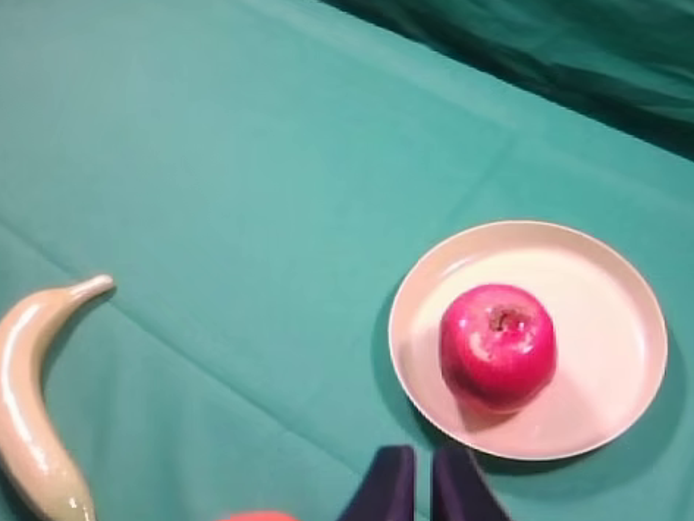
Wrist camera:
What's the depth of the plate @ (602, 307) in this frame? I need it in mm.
Roughly 516 mm from the viewpoint.

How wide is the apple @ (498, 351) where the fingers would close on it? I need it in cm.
Looks like 7.0 cm.

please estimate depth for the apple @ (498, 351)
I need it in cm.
42.4 cm or so.

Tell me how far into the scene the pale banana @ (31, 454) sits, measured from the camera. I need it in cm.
The depth is 44.6 cm.

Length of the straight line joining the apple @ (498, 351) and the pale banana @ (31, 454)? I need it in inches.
Straight line: 11.4 in.

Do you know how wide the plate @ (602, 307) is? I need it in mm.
Just about 186 mm.

